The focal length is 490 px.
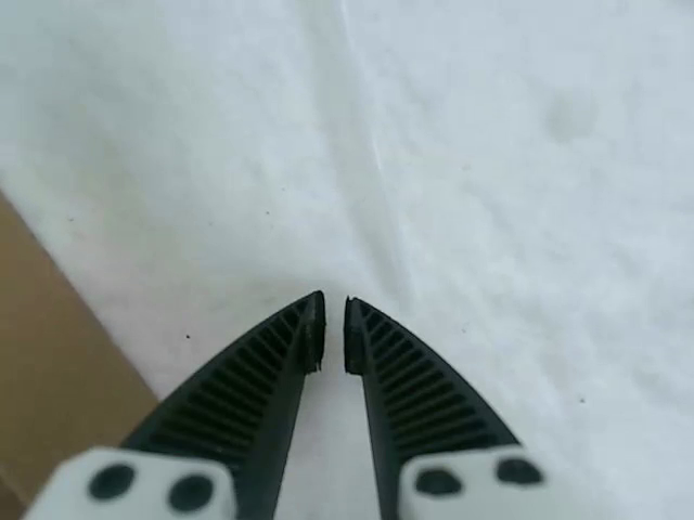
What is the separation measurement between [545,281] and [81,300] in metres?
0.133

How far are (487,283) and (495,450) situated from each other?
0.186ft

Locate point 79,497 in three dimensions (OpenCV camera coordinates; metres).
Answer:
(-0.037, 0.035, 0.071)

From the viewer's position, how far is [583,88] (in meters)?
0.117

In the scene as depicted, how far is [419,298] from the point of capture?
0.135m

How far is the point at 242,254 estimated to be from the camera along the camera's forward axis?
14.0cm

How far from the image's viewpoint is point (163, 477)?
2.89 inches

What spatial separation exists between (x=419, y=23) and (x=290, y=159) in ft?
0.151

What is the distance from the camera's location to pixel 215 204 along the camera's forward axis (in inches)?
5.41

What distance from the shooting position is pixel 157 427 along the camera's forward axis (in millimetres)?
88

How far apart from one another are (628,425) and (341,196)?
0.099 meters

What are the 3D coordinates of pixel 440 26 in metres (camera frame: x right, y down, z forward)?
(0.024, -0.055, 0.119)

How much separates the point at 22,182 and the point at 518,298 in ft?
0.477

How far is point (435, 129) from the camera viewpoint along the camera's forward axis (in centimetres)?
12.4

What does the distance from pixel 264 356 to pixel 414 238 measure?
0.051 meters

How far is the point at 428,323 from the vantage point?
13.6 cm

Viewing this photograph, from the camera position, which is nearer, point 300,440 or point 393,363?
point 393,363

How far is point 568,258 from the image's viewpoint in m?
0.126

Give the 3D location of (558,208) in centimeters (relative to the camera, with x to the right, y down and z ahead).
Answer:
(5.5, -1.1, 12.4)
